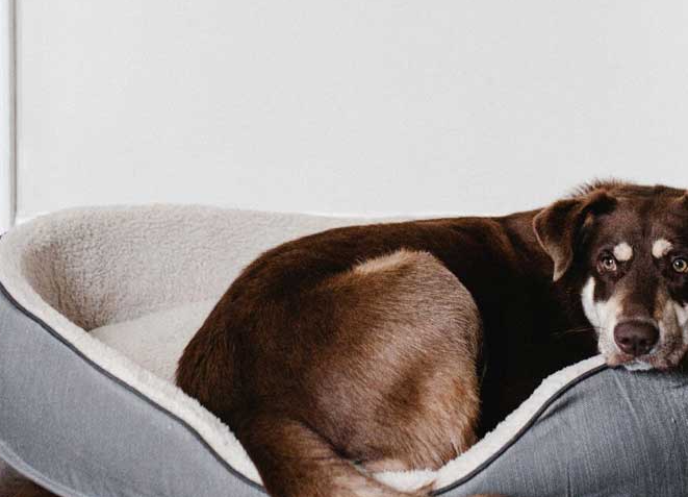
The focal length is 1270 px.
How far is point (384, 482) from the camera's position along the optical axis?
79.0 inches

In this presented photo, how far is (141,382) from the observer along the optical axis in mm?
2122

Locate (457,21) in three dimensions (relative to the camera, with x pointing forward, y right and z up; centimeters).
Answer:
(312, 28, 56)

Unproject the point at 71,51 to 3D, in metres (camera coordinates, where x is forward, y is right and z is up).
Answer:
(3.16, -0.67, 0.49)

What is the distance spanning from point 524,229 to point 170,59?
3.52ft

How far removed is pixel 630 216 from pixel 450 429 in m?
0.53

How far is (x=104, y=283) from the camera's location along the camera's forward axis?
9.71 feet

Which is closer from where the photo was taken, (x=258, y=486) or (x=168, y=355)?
(x=258, y=486)

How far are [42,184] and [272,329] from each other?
4.27ft

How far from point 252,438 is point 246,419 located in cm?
6

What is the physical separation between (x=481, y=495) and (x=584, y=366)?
0.35 m

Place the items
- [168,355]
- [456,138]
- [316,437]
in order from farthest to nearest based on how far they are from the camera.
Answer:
[456,138]
[168,355]
[316,437]

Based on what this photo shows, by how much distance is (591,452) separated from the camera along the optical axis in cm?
206

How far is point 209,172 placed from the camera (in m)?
3.21

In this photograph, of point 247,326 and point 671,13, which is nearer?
point 247,326

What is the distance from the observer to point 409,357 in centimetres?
211

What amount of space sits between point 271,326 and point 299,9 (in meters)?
1.24

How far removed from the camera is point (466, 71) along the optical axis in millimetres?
3139

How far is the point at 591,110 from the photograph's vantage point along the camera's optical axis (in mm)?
3123

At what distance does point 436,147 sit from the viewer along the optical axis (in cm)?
316

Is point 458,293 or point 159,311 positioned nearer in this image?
point 458,293

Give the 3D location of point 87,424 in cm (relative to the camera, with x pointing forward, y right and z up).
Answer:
(217, -43, -29)

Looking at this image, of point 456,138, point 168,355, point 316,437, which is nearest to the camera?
point 316,437
